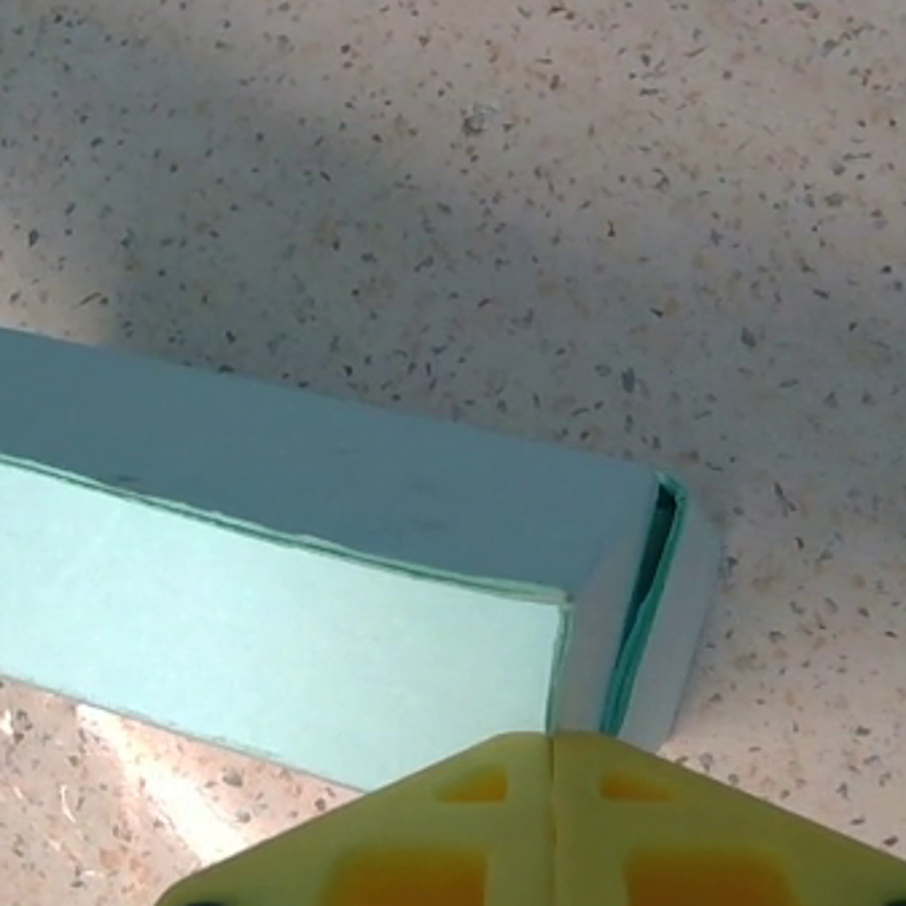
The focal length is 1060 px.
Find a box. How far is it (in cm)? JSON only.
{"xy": [340, 590], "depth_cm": 11.2}
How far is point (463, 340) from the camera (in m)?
0.23
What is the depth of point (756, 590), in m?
0.21
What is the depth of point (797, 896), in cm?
6.5
